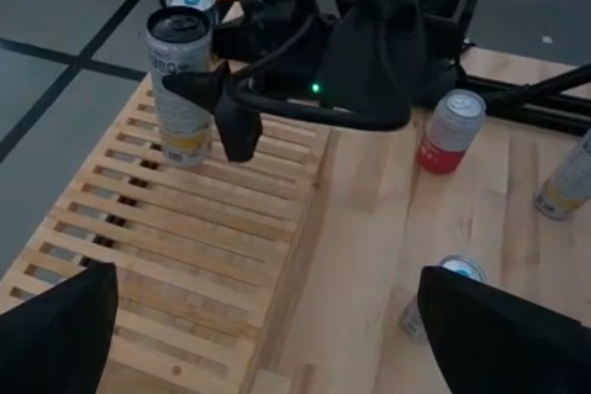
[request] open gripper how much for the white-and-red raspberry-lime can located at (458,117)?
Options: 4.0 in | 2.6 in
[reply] 2.6 in
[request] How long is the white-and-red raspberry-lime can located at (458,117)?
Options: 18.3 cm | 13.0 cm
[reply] 13.0 cm
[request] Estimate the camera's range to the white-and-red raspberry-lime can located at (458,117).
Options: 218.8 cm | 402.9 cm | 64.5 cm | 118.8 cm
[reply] 64.5 cm
